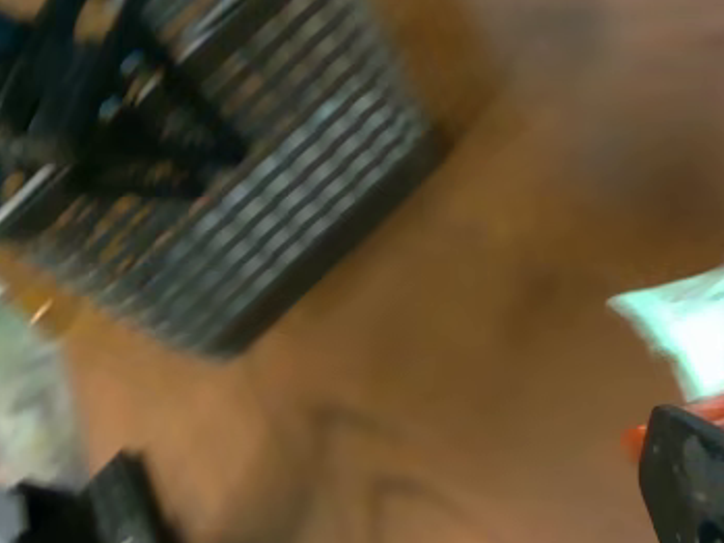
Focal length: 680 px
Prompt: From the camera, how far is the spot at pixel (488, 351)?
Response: 20.6 inches

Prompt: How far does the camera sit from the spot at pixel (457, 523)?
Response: 17.7 inches

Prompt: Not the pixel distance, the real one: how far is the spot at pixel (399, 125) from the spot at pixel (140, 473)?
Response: 16.4 inches

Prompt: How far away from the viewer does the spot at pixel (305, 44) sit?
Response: 22.1 inches

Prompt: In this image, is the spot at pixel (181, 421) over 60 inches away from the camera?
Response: No

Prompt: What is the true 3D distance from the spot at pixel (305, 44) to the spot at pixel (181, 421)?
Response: 15.1 inches

